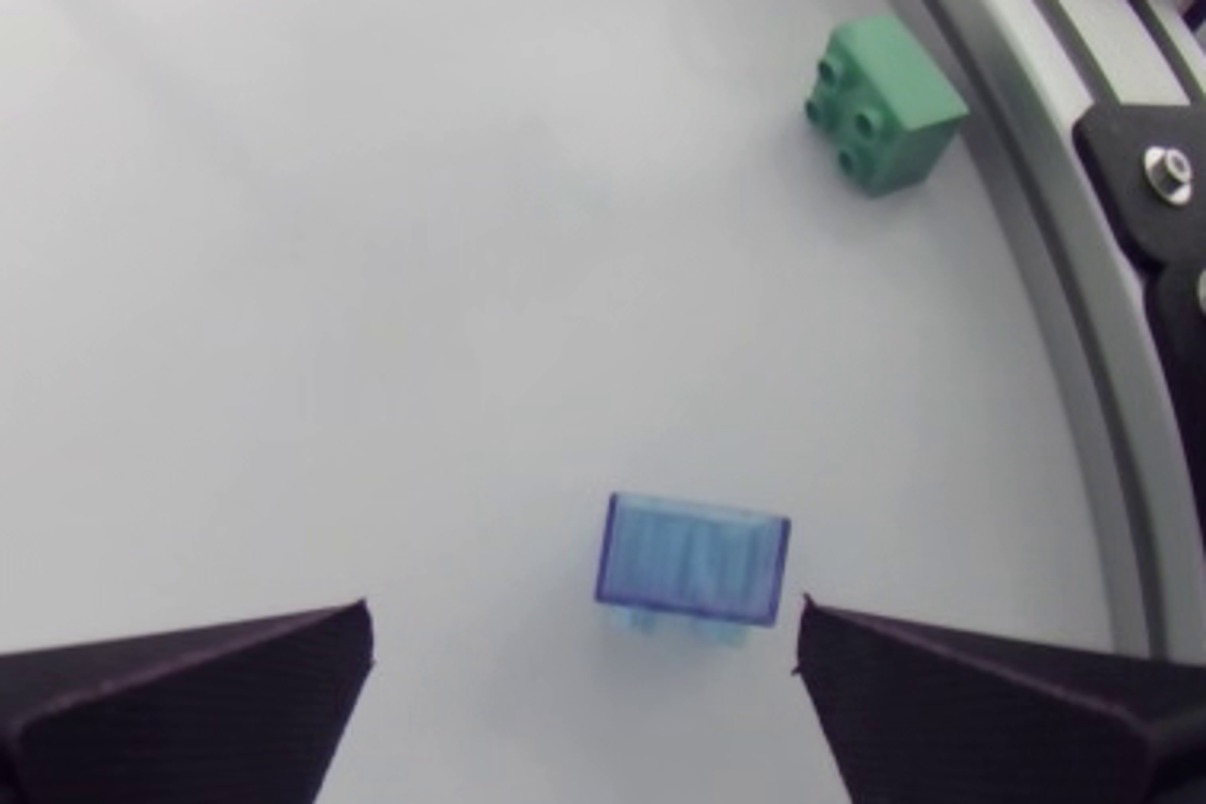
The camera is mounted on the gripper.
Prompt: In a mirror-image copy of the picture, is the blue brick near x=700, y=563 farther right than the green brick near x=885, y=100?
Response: yes

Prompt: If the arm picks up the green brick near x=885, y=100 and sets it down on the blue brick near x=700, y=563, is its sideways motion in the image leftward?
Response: yes

